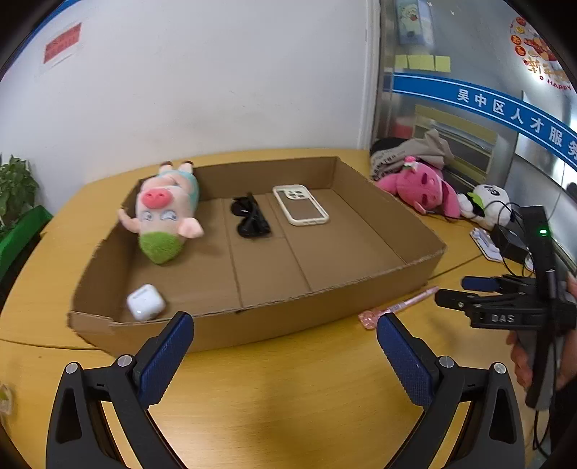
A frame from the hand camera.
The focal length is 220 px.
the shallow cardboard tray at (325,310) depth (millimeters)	207
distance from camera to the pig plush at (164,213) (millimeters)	270
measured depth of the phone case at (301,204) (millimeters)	444
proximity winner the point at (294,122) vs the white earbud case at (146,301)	white earbud case at (146,301)
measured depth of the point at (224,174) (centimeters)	42.9
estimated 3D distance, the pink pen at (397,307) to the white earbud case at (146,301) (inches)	11.9
